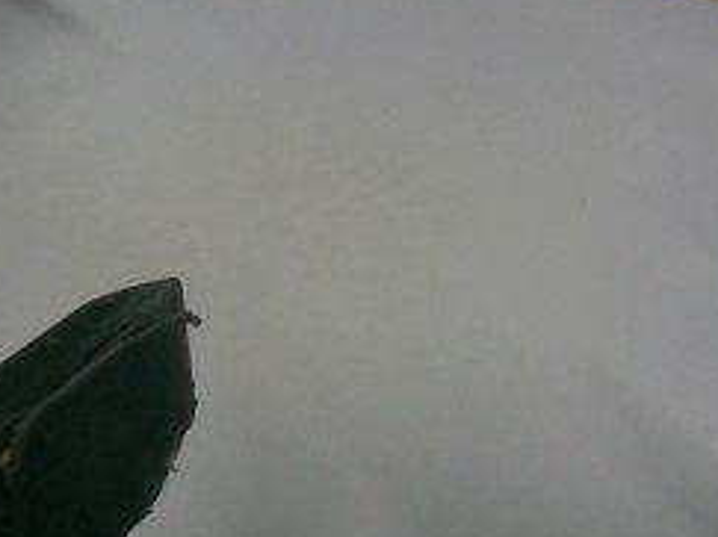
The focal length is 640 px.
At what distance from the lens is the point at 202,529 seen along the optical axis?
0.482ft

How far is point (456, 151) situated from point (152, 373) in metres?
0.20

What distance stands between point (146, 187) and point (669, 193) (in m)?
0.20

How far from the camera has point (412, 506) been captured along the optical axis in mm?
149

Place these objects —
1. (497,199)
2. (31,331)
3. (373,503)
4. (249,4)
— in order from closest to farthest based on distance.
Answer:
(373,503) → (31,331) → (497,199) → (249,4)

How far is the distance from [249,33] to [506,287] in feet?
0.69

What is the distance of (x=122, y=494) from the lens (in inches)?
2.96

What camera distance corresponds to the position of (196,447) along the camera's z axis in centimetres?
16.2

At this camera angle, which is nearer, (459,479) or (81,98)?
(459,479)

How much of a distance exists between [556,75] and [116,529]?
29.0cm

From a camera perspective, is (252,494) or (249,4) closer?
(252,494)

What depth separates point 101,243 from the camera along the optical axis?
0.22 meters

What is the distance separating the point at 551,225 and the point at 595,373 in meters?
0.07

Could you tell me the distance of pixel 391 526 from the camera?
0.14 metres

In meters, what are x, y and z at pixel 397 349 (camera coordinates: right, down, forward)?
(0.011, 0.023, 0.183)

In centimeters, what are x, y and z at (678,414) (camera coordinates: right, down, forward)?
(8.6, 4.0, 16.4)

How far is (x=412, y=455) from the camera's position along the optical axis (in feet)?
0.52

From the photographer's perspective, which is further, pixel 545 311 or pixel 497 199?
pixel 497 199

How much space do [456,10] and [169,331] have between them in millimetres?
325

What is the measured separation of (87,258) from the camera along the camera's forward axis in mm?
213

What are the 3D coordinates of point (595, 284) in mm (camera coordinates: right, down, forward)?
(77, 5, 201)

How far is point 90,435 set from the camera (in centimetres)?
7.0

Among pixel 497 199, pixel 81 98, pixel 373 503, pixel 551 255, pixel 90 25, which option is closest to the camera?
pixel 373 503
